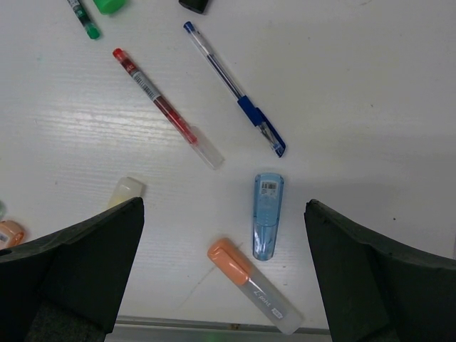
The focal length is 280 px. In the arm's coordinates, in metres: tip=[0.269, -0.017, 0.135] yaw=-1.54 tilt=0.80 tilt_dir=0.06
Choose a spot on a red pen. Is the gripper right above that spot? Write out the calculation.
Red pen: pixel (200, 144)
Going straight down, the gripper lands at: (233, 179)
Offset right in the image ≈ -0.031 m
Offset up in the image ≈ 0.033 m
Image right, in the arm's axes = (cos(yaw), sin(yaw)) = (cos(-1.54), sin(-1.54)) = (0.031, -1.000)
Image up, in the arm's axes = (-sin(yaw), cos(yaw)) = (1.000, 0.031)
Move = offset right × image right + offset up × image up = -0.031 × (0.031, -1.000) + 0.033 × (1.000, 0.031) = (0.032, 0.032) m
Target = tip + move = (0.269, -0.017) + (0.032, 0.032) = (0.301, 0.015) m
Length of the move = √(0.032² + 0.032²) = 0.045 m
Lined up (within 0.02 m)? 0.045 ≥ 0.02, so no
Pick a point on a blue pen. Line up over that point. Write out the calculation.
Blue pen: pixel (258, 119)
Going straight down, the gripper lands at: (233, 179)
Offset right in the image ≈ 0.025 m
Offset up in the image ≈ 0.056 m
Image right, in the arm's axes = (cos(yaw), sin(yaw)) = (cos(-1.54), sin(-1.54)) = (0.031, -1.000)
Image up, in the arm's axes = (-sin(yaw), cos(yaw)) = (1.000, 0.031)
Move = offset right × image right + offset up × image up = 0.025 × (0.031, -1.000) + 0.056 × (1.000, 0.031) = (0.057, -0.023) m
Target = tip + move = (0.269, -0.017) + (0.057, -0.023) = (0.326, -0.040) m
Length of the move = √(0.057² + (-0.023)²) = 0.061 m
Lined up before moving (within 0.02 m)? 0.061 ≥ 0.02, so no
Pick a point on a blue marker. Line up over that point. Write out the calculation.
Blue marker: pixel (268, 183)
Going straight down, the gripper lands at: (233, 179)
Offset right in the image ≈ 0.033 m
Offset up in the image ≈ -0.003 m
Image right, in the arm's axes = (cos(yaw), sin(yaw)) = (cos(-1.54), sin(-1.54)) = (0.031, -1.000)
Image up, in the arm's axes = (-sin(yaw), cos(yaw)) = (1.000, 0.031)
Move = offset right × image right + offset up × image up = 0.033 × (0.031, -1.000) + (-0.003) × (1.000, 0.031) = (-0.002, -0.033) m
Target = tip + move = (0.269, -0.017) + (-0.002, -0.033) = (0.267, -0.050) m
Length of the move = √((-0.002)² + (-0.033)²) = 0.033 m
Lined up before moving (within 0.02 m)? 0.033 ≥ 0.02, so no
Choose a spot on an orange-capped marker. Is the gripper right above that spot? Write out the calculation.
Orange-capped marker: pixel (224, 253)
Going straight down, the gripper lands at: (233, 179)
Offset right in the image ≈ -0.007 m
Offset up in the image ≈ -0.069 m
Image right, in the arm's axes = (cos(yaw), sin(yaw)) = (cos(-1.54), sin(-1.54)) = (0.031, -1.000)
Image up, in the arm's axes = (-sin(yaw), cos(yaw)) = (1.000, 0.031)
Move = offset right × image right + offset up × image up = -0.007 × (0.031, -1.000) + (-0.069) × (1.000, 0.031) = (-0.069, 0.005) m
Target = tip + move = (0.269, -0.017) + (-0.069, 0.005) = (0.200, -0.012) m
Length of the move = √((-0.069)² + 0.005²) = 0.069 m
Lined up (within 0.02 m)? 0.069 ≥ 0.02, so no
